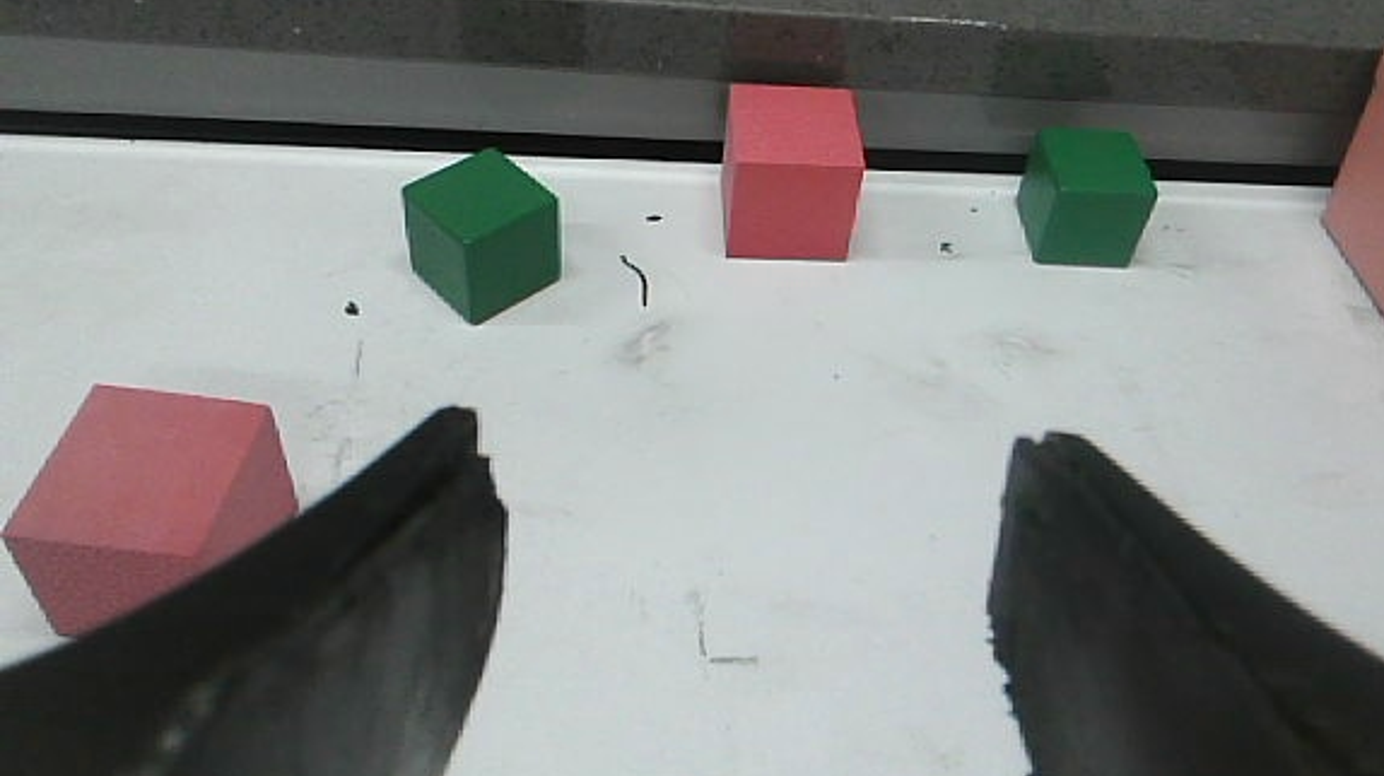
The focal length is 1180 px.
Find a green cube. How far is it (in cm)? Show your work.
Position in the image: (485, 244)
Endpoints: (415, 270), (552, 193)
Size in the image = √((552 - 415)² + (270 - 193)²) = 157 px
True size ≈ 7.2 cm
Distance = focal length · true size / size in the image = 1180 · 7.2 / 157 = 54.1 cm
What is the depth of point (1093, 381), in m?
0.531
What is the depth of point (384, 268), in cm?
53.7
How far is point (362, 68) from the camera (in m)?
0.571
